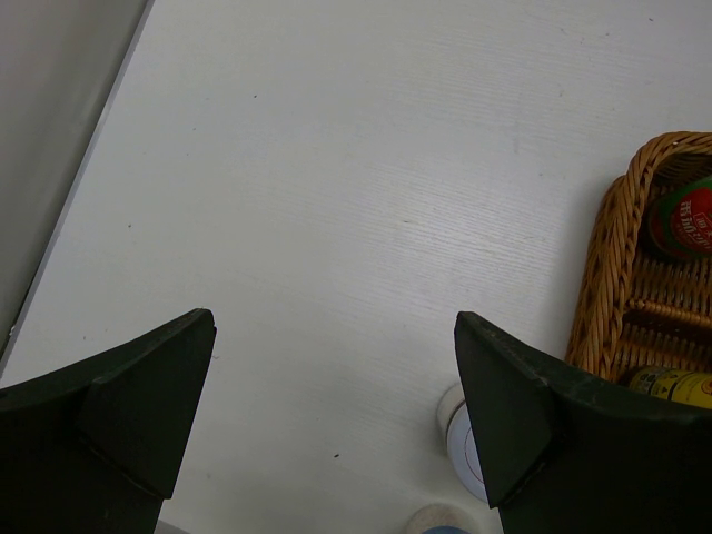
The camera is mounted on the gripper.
How far apart are the jaw tips and the wicker tray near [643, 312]? [mm]
approximately 238 mm
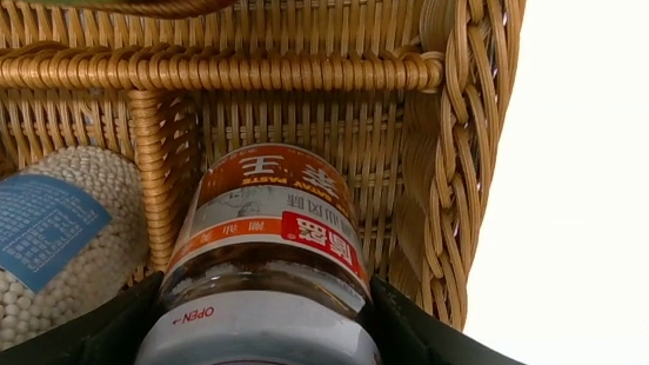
How far apart are the jaw tips and the wicker tray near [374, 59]? [mm]
approximately 74 mm
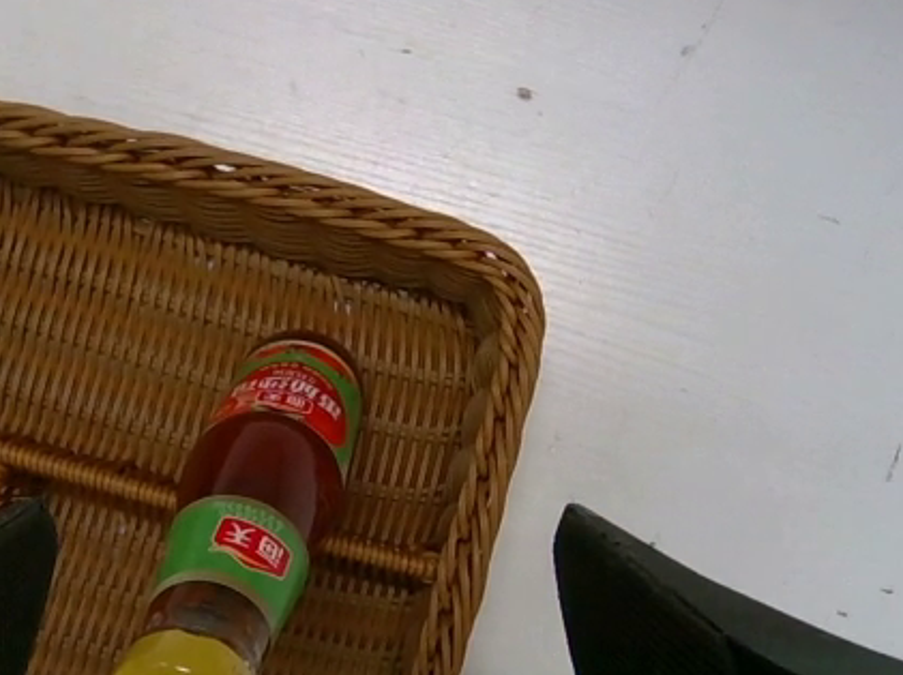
How far apart are the jaw tips and the stray jar near [262, 483]? [mm]
approximately 94 mm
